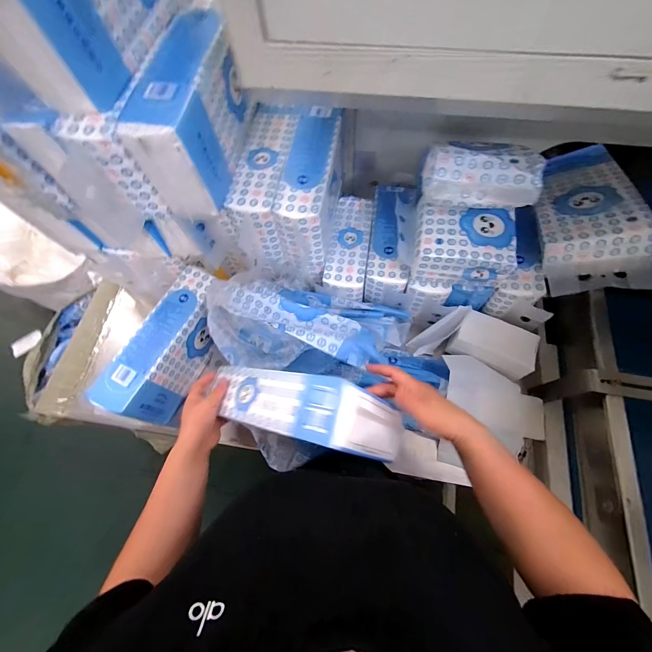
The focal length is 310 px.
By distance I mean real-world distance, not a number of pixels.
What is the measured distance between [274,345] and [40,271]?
1169mm

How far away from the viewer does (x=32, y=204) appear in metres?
0.538

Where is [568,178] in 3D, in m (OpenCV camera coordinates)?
(0.513, -0.312, 0.648)

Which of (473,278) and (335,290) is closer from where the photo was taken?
(473,278)

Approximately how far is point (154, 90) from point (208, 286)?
33.3cm

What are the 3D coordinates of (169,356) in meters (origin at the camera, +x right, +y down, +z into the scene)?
(-0.307, 0.059, 0.601)

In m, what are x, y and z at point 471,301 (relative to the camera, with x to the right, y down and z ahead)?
(0.313, -0.053, 0.657)

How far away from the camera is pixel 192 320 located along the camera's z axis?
0.628 meters

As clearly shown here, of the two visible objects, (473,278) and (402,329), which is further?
(402,329)

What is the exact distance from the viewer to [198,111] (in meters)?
0.425

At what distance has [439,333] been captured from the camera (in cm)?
67.0

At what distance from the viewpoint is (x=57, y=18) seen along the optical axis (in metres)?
0.325

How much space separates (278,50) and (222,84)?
0.201 metres

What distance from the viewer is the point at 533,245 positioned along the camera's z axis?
0.621 meters

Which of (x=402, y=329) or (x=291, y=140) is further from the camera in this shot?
(x=402, y=329)

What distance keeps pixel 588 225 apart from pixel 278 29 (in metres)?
0.583

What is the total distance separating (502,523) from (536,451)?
0.351 m

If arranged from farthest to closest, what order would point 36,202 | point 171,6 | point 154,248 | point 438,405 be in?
point 154,248 → point 36,202 → point 171,6 → point 438,405

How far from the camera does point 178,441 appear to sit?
1.590 ft

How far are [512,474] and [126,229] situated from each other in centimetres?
74.5

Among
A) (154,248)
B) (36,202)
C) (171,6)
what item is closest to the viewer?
(171,6)

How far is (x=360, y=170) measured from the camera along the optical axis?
0.809m

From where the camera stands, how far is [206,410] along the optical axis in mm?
524
